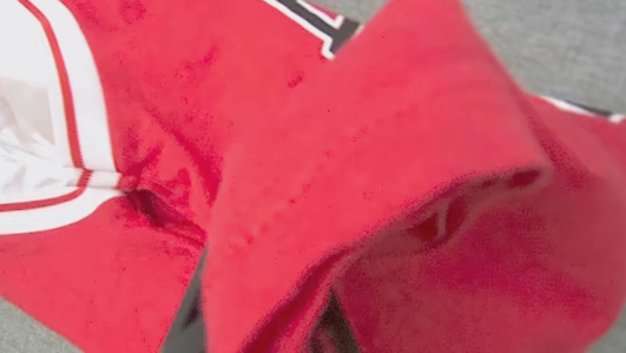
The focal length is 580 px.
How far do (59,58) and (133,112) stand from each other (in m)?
0.05

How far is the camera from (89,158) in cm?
23.3

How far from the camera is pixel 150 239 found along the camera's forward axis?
0.22m

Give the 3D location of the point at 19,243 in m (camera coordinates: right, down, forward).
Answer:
(-0.133, 0.030, 0.245)

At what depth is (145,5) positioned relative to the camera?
25.0cm

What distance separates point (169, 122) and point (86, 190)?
0.05m

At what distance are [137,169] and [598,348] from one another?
0.557 ft

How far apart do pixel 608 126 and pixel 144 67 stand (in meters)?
0.17

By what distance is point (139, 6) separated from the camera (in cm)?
25.0

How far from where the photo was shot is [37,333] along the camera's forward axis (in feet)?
0.79

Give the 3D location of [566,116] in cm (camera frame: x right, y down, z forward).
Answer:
(6.9, -1.7, 16.8)

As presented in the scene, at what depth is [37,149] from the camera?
24.5 centimetres

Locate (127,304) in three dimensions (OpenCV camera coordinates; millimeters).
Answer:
(-73, 50, 219)

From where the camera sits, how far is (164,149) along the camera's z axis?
22.3cm

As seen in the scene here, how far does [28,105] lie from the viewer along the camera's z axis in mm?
249

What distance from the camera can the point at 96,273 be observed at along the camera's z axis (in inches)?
8.94
